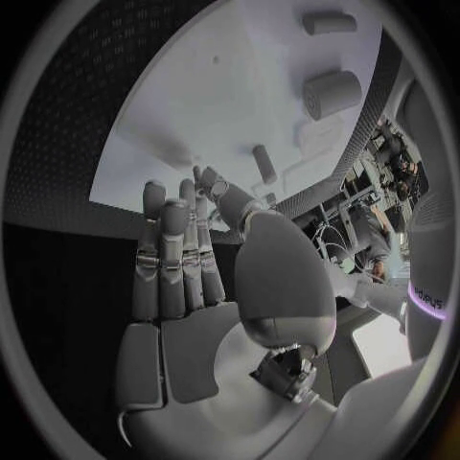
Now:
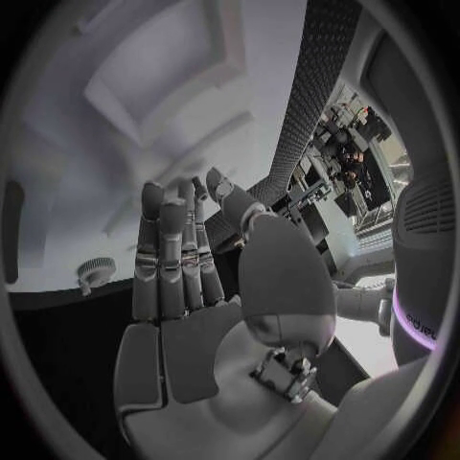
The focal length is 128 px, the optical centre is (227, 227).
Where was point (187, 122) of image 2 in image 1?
[312, 148]
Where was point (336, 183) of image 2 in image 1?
[388, 193]
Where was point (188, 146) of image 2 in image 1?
[307, 156]
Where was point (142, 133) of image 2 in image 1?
[298, 149]
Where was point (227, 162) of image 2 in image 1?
[316, 165]
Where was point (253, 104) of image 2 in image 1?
[334, 142]
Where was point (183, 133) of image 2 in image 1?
[309, 151]
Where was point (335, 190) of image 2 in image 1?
[386, 200]
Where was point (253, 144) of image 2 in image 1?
[329, 157]
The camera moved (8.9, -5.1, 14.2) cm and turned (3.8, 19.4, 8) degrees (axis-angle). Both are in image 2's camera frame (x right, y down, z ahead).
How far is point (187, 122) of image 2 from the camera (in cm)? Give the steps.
Match in image 1: (312, 148)
Lens distortion: too large to triangulate
Depth by eye ≈ 7.5 cm
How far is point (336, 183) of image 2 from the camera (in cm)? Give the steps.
Match in image 1: (388, 193)
Lens distortion: too large to triangulate
Depth by eye ≈ 226.0 cm
